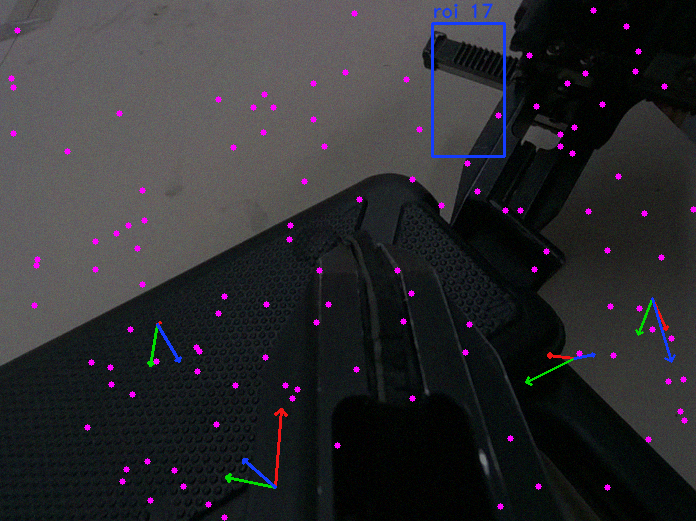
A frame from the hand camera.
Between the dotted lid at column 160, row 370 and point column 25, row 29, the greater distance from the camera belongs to point column 25, row 29.
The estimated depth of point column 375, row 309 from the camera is 6.8 centimetres.
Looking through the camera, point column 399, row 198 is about 12.6 centimetres away.
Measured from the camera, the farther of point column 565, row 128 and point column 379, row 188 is point column 565, row 128.
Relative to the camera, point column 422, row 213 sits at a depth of 12.1 centimetres.
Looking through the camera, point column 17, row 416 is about 10.7 centimetres away.
